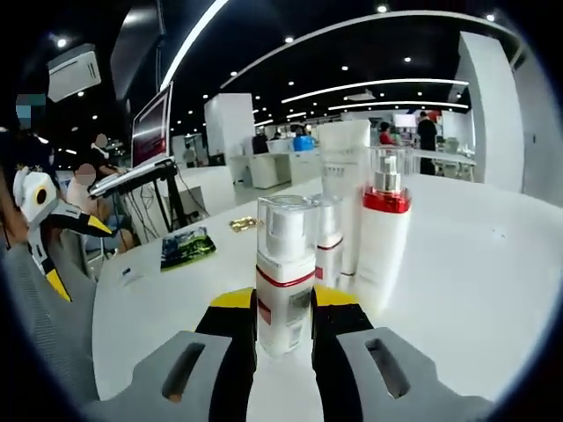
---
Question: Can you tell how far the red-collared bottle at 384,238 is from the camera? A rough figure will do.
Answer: 0.13 metres.

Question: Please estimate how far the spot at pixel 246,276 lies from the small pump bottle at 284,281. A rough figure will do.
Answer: 0.19 metres.

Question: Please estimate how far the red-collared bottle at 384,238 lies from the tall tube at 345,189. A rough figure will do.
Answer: 0.05 metres.

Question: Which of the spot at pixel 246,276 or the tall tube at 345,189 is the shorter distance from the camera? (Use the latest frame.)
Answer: The tall tube at 345,189.

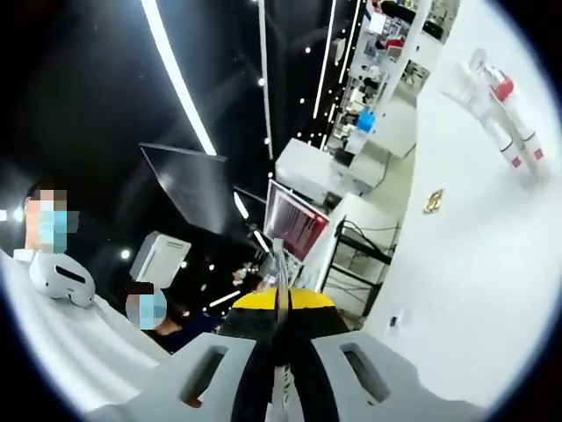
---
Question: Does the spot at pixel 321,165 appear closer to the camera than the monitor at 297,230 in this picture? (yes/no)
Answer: No.

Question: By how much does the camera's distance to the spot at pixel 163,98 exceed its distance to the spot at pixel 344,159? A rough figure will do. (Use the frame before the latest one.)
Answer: 0.26 metres.

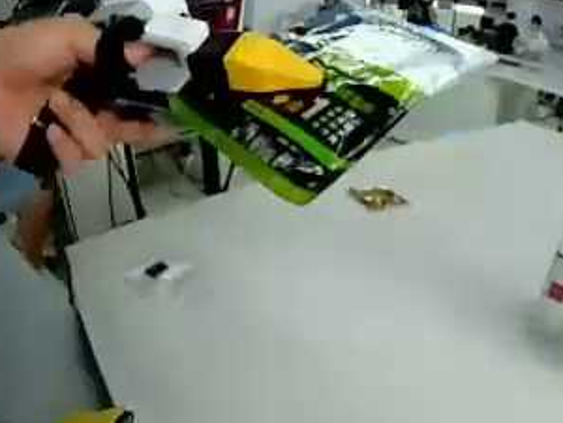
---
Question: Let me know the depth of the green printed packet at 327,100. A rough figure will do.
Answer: 0.18 metres.

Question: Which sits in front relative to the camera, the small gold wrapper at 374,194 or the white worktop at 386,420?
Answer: The white worktop.

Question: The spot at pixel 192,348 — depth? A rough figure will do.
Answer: 0.29 metres.

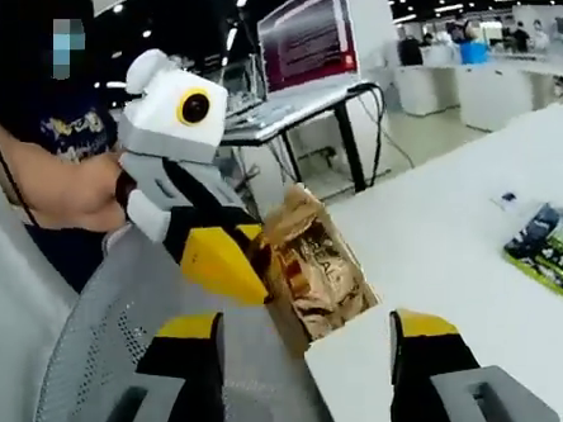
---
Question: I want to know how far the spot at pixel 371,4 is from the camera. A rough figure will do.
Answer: 3.40 metres.

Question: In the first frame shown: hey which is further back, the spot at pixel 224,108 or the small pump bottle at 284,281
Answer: The spot at pixel 224,108.

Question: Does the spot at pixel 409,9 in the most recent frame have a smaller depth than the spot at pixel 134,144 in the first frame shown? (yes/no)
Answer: No.

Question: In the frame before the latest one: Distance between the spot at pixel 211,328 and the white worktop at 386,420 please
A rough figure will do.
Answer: 0.16 metres.

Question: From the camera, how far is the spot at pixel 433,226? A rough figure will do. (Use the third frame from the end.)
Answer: 0.32 metres.

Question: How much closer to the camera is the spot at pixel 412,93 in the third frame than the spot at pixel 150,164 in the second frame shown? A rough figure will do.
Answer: 0.37 metres.

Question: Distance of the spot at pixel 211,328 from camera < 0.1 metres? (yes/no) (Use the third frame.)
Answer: No.

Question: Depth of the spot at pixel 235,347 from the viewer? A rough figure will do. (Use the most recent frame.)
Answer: 0.27 metres.

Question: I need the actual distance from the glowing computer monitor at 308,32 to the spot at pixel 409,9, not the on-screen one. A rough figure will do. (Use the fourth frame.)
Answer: 5.34 metres.

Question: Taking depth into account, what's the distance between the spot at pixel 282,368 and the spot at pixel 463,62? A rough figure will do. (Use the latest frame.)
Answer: 3.27 metres.

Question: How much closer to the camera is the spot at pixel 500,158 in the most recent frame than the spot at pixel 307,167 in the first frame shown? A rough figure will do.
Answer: 2.56 metres.

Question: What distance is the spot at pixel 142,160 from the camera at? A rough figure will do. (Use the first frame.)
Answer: 0.51 metres.

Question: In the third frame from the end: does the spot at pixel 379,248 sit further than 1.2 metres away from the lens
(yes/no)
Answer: Yes.

